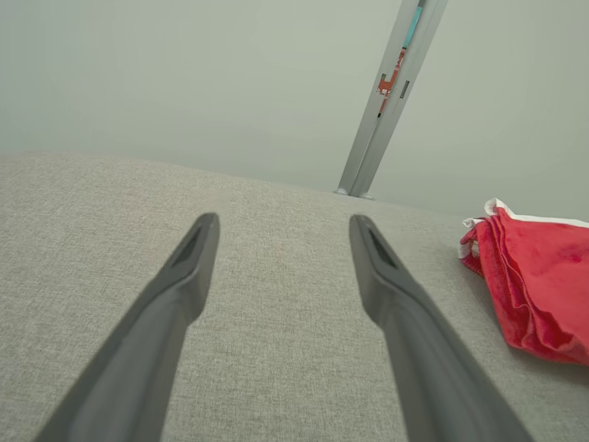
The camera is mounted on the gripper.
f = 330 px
the garment seen at <562, 297> distance to camera ... 27.2 centimetres
pixel <299, 198> distance to camera ... 40.7 centimetres
pixel <458, 59> distance to camera ... 63.2 centimetres
the metal post seen at <390, 91> distance to camera ... 65.9 centimetres
